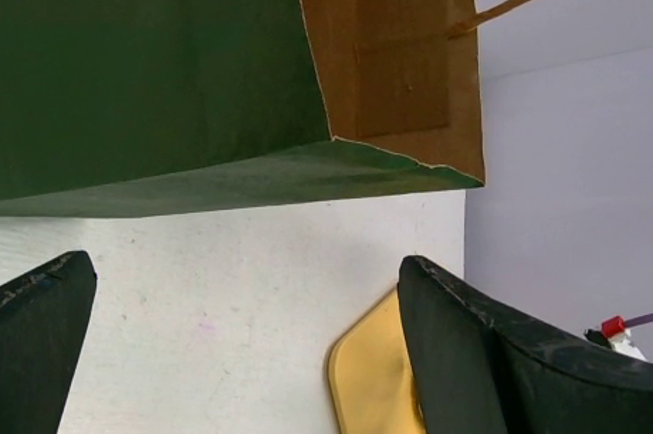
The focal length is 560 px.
left or right for the dark green paper bag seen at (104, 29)
Left
For this image, determine the depth of the dark green paper bag.
About 7.3 in
